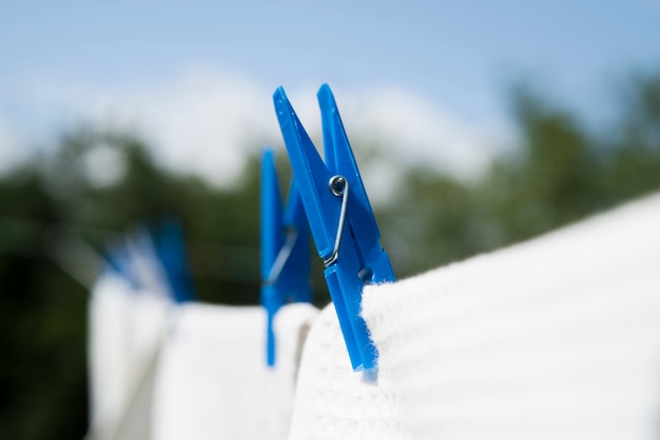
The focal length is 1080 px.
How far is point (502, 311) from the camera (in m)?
0.207
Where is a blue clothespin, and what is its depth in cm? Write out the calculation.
Pixel: (336, 219)
Endpoints: (282, 88), (374, 364)
Size in the image = sqrt((374 - 282)^2 + (364 - 88)^2) = 291 px
Physical size: about 7.2 cm
Distance = focal length * physical size / size in the image = 1080 * 7.2 / 291 = 26.7 cm
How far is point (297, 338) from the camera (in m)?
0.317
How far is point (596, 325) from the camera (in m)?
0.190
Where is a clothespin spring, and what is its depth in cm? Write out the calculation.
Pixel: (342, 193)
Endpoints: (332, 263), (342, 176)
Size in the image = sqrt((342 - 332)^2 + (263 - 176)^2) = 88 px
Physical size: about 2.2 cm
Distance = focal length * physical size / size in the image = 1080 * 2.2 / 88 = 27.0 cm
